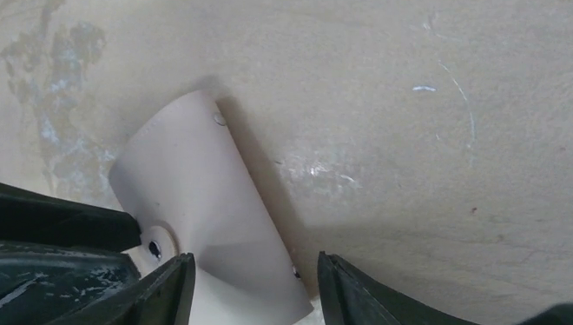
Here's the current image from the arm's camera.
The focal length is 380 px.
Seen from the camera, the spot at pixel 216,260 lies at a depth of 15.0 cm.
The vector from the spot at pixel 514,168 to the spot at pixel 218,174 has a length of 10.6 cm.
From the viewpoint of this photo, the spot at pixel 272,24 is 16.1 cm away.
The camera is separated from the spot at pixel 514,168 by 12.2 cm.
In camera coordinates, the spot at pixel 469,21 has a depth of 12.6 cm.
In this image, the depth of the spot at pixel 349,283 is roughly 11.9 cm.
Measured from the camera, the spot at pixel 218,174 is 15.7 cm away.
